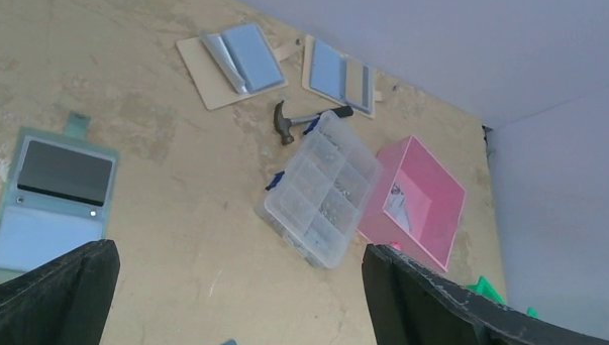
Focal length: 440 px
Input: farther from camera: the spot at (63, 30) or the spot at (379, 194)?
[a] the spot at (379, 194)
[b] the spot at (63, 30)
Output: a
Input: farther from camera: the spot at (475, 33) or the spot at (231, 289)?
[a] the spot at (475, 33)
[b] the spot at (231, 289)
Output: a
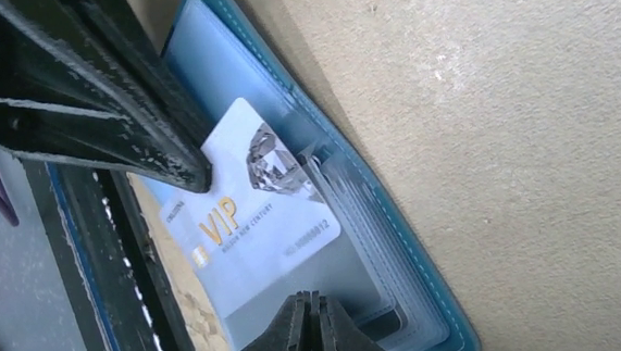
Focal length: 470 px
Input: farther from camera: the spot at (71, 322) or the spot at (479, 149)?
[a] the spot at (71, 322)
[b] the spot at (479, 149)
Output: a
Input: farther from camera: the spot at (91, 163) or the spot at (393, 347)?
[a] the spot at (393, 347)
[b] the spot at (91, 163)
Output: b
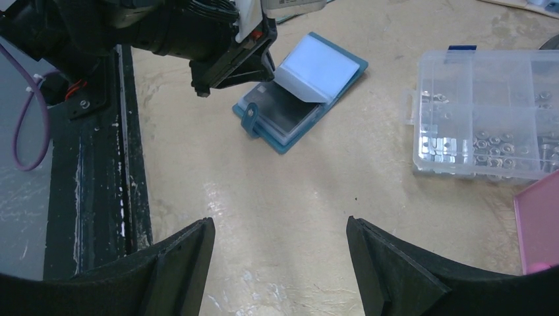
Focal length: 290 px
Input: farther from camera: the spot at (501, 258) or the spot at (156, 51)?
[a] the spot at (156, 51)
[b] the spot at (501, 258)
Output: b
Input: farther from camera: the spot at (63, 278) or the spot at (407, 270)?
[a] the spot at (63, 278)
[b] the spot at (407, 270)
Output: a
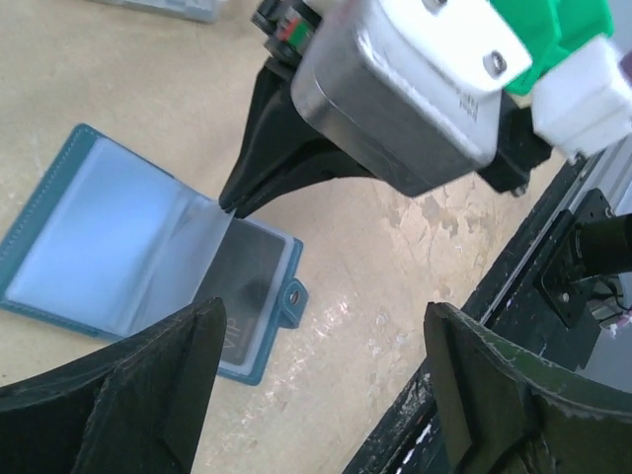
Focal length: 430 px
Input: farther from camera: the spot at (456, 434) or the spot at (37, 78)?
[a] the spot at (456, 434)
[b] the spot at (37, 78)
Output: b
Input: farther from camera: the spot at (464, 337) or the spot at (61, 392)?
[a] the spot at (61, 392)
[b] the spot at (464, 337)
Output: b
